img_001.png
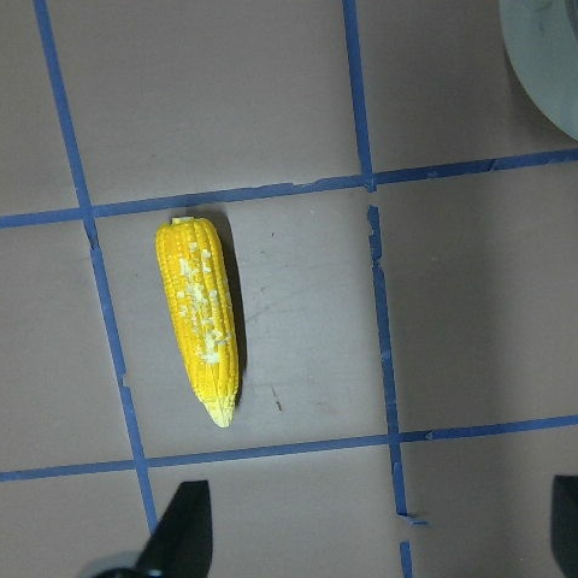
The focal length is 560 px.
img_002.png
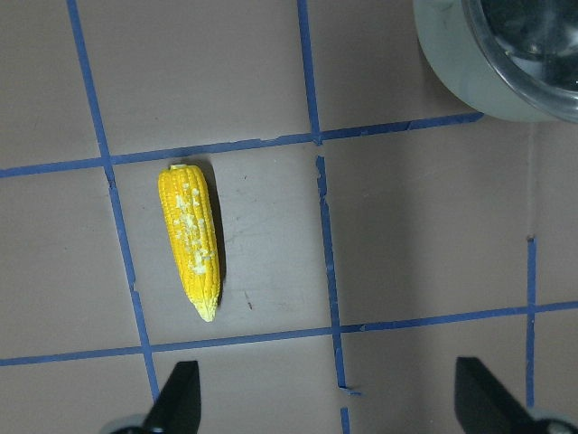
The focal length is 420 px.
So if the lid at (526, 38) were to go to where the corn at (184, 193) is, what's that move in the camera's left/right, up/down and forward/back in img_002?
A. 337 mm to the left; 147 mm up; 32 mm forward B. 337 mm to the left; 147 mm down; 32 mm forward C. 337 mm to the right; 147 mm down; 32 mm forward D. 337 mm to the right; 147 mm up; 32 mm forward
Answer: B
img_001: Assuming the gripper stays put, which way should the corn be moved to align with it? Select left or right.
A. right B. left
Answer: A
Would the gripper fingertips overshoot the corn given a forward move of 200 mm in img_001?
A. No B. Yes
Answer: A
